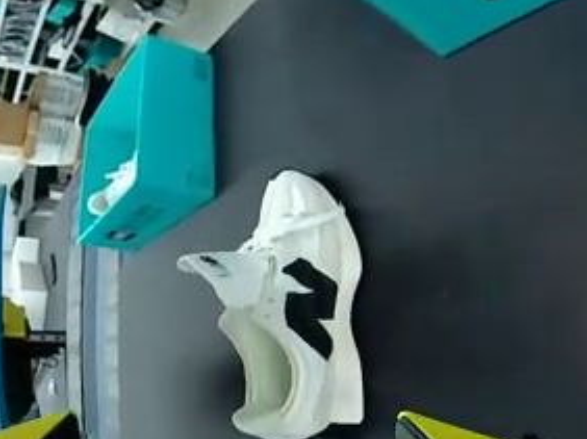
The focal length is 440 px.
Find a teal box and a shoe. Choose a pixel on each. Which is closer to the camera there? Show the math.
Teal box: pixel (157, 113), depth ~ 66.6 cm
Shoe: pixel (286, 288), depth ~ 41.2 cm
Compare the depths: 41.2 < 66.6
Closer to the camera: shoe
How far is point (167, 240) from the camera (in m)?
0.838
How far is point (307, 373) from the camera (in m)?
0.386
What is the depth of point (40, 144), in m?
2.674
